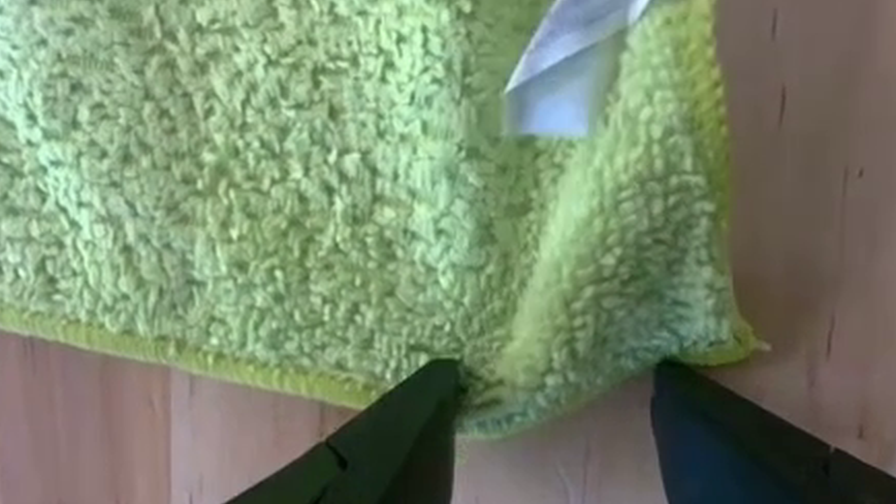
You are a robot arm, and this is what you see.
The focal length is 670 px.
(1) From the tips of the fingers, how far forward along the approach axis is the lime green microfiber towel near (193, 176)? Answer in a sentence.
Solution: For the fingertips to be even with the lime green microfiber towel near (193, 176), the arm must advance 0.007 metres.
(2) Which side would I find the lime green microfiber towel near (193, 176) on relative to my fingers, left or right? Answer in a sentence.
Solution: Measured against the claw, the lime green microfiber towel near (193, 176) lies left.
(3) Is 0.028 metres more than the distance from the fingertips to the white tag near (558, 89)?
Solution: no
